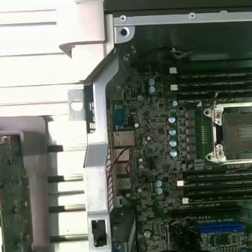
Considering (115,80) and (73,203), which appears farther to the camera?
(73,203)

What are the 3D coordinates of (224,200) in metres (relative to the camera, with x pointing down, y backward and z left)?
(0.092, -0.340, -0.122)

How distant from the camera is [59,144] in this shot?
1.282ft

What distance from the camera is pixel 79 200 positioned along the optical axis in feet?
1.263

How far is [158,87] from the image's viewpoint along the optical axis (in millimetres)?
358

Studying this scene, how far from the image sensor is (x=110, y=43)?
8.56 inches

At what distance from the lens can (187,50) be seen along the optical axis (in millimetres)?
307

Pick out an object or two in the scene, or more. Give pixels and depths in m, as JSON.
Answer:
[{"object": "CPU socket", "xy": [250, 133], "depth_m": 0.341}, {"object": "gpu", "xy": [12, 203], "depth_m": 0.330}, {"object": "motherboard", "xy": [242, 189], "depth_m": 0.340}]

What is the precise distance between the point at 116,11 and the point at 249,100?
0.688 feet

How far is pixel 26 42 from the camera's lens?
0.400 m

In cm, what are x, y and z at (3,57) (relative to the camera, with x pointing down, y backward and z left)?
(-8.7, -40.4, 15.6)

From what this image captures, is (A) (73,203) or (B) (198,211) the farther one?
(A) (73,203)

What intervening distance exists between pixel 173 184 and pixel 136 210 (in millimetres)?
58

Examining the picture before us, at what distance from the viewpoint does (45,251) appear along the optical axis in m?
0.384

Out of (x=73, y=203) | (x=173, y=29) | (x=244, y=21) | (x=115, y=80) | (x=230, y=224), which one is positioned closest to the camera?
(x=244, y=21)

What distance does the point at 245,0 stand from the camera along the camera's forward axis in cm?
20.5

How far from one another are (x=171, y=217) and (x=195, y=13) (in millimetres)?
240

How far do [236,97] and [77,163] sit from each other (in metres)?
0.220
